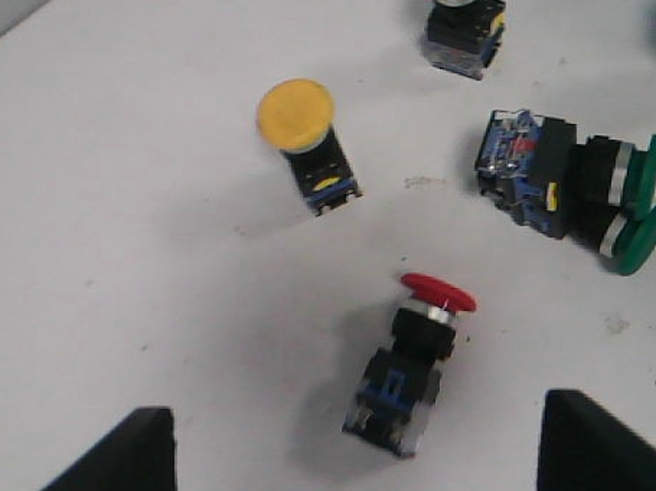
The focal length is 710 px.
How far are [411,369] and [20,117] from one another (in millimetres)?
307

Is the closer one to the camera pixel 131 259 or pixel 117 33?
pixel 131 259

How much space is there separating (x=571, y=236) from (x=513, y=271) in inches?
1.30

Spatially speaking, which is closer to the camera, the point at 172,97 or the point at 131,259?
the point at 131,259

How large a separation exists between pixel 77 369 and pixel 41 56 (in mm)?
212

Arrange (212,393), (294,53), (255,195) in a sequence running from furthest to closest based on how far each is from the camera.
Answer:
(294,53), (255,195), (212,393)

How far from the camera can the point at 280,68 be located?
43.1cm

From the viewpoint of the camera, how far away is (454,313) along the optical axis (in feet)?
1.04

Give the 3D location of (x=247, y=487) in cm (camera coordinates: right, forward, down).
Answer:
(-3.9, 35.0, 11.7)

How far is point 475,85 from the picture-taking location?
39.5 centimetres

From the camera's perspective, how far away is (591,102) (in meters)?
0.37

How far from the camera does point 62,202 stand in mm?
432

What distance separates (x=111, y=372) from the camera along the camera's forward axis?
386mm

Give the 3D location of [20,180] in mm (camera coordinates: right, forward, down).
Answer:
(-185, 444, -40)

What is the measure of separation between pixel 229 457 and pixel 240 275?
9.4 centimetres

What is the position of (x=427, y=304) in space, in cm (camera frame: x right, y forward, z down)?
(4.4, 31.4, 2.6)

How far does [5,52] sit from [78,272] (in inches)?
6.82

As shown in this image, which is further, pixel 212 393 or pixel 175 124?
pixel 175 124

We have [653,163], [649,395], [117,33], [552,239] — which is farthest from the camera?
[117,33]

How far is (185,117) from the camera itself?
43.4 cm

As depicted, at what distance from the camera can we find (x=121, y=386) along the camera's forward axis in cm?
38.2

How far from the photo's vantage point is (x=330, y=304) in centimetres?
37.0

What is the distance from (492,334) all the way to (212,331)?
0.482 feet
